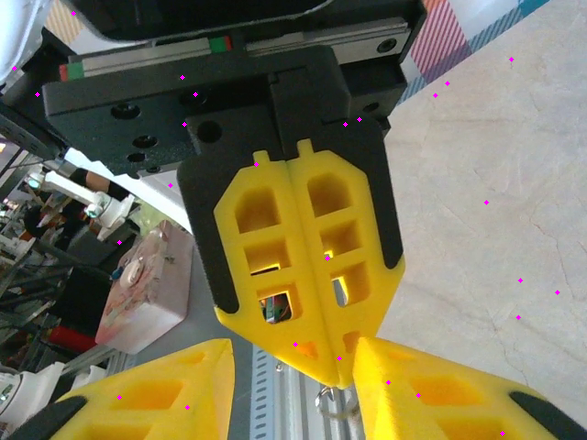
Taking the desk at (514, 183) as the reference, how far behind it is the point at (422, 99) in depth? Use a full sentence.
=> Seen from the camera, the point at (422, 99) lies further off than the desk at (514, 183) by about 19.6 centimetres.
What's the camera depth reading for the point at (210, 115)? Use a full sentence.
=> The point at (210, 115) is at a depth of 9.2 centimetres.
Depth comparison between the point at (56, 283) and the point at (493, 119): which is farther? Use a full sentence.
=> Depth comparison of the point at (56, 283) and the point at (493, 119): the farther is the point at (56, 283).
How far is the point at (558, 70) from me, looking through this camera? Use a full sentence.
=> The point at (558, 70) lies at roughly 44.4 centimetres from the camera.
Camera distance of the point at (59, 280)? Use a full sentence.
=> The point at (59, 280) has a depth from the camera of 315.4 centimetres.
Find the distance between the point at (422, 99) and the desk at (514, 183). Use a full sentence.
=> Measured point to point, the point at (422, 99) and the desk at (514, 183) are 25.5 centimetres apart.
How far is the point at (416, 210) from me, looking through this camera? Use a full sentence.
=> The point at (416, 210) appears at a camera distance of 47.0 centimetres.
